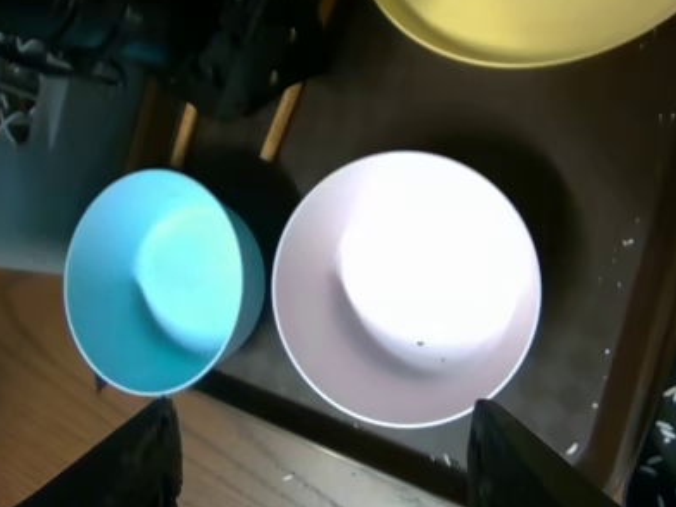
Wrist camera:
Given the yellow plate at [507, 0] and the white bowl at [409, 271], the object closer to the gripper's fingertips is the white bowl.
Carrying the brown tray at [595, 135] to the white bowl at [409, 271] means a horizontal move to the left in the frame.
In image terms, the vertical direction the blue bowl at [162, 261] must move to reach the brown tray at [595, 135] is up.
